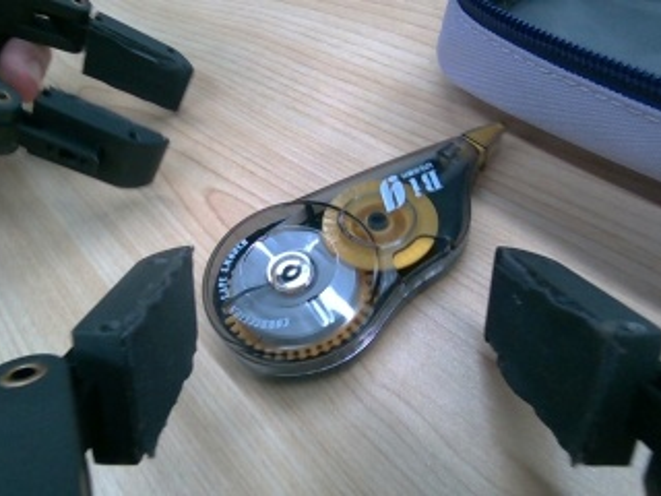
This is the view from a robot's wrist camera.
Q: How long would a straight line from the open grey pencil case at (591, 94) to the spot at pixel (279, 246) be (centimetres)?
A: Roughly 8.0 centimetres.
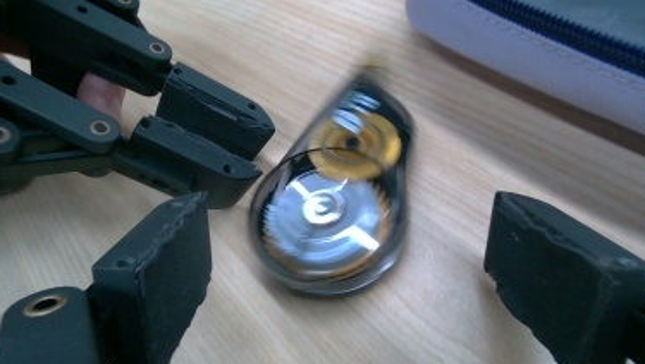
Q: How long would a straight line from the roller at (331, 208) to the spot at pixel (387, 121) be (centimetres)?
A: Roughly 3.5 centimetres.
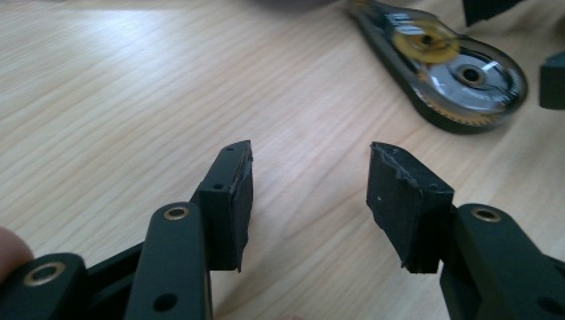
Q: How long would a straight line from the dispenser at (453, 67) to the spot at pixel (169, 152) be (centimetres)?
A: Roughly 13.2 centimetres.
